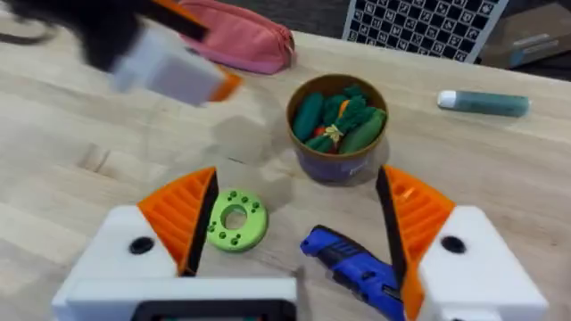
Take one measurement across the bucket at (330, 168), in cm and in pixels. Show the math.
True size ≈ 14.9 cm
Edges: (322, 75), (356, 172)
Size in the image = √((356 − 322)² + (172 − 75)²) = 103 px
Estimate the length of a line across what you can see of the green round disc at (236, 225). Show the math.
True size ≈ 8.6 cm
Edges: (230, 251), (246, 191)
Size in the image = √((246 − 230)² + (251 − 191)²) = 62 px
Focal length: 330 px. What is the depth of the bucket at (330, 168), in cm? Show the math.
Distance = focal length × true size ÷ size in the image = 330 × 14.9 ÷ 103 = 47.7 cm
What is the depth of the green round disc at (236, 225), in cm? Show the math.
Distance = focal length × true size ÷ size in the image = 330 × 8.6 ÷ 62 = 45.8 cm
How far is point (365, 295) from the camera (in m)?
0.394
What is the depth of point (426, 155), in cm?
51.3
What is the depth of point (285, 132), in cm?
55.1
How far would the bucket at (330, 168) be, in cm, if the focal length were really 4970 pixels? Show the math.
Distance = focal length × true size ÷ size in the image = 4970 × 14.9 ÷ 103 = 719.0 cm
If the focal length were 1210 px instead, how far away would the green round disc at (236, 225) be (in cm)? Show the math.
Distance = focal length × true size ÷ size in the image = 1210 × 8.6 ÷ 62 = 167.8 cm
